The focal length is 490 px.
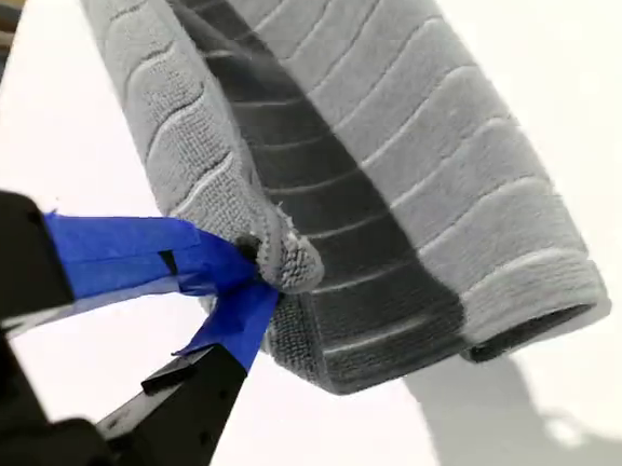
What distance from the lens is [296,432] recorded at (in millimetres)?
238

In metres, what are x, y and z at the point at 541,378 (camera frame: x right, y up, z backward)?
(0.083, -0.052, -0.178)

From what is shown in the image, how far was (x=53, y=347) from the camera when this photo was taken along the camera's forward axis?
37.8 centimetres

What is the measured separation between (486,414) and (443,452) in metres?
0.024

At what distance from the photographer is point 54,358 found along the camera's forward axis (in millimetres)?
378

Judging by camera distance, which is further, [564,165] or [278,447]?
[278,447]

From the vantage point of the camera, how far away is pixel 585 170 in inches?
6.53

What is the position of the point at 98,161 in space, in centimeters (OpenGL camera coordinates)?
(-15.5, 5.3, -35.7)

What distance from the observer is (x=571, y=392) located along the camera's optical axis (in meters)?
0.172

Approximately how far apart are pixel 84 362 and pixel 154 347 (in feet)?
0.283

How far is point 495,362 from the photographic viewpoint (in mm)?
185

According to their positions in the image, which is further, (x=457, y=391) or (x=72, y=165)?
(x=72, y=165)

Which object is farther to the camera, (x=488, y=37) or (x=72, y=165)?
(x=72, y=165)

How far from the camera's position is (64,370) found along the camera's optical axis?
1.219 feet

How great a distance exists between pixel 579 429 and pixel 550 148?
9.8 cm

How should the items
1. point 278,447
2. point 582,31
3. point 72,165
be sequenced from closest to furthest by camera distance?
1. point 582,31
2. point 278,447
3. point 72,165

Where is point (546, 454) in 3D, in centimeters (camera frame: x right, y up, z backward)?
(8.3, -7.8, -17.4)

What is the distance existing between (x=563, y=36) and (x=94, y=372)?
0.341m

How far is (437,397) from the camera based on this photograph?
198 millimetres

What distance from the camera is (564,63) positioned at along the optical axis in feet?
0.549

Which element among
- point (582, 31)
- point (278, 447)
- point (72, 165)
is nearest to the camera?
point (582, 31)

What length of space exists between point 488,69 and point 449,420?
0.447 ft

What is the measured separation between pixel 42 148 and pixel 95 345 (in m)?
0.179
